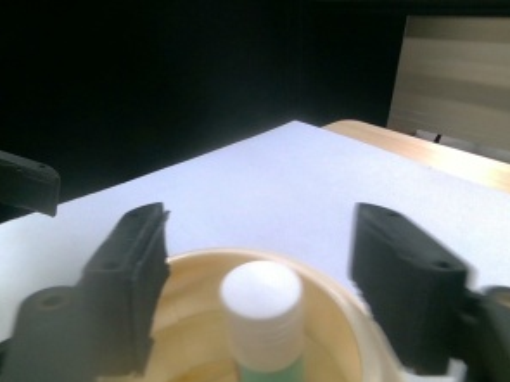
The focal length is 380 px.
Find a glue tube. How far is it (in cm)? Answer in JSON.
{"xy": [260, 292], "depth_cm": 11.2}
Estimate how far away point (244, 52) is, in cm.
112.3
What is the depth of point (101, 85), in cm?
97.2
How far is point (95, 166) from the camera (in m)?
1.05
